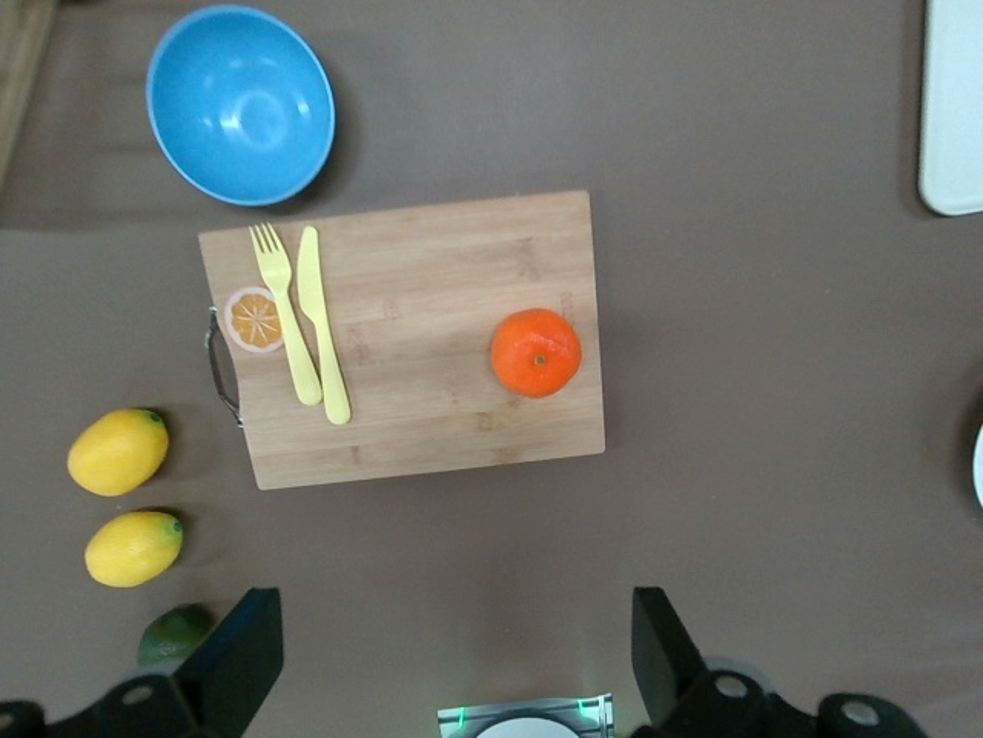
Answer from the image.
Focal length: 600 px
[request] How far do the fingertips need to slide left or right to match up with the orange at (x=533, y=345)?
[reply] 3.9 centimetres right
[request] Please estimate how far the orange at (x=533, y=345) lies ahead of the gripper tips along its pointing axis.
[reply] approx. 31.3 centimetres
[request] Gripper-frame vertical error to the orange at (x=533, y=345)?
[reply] 5.9 centimetres up
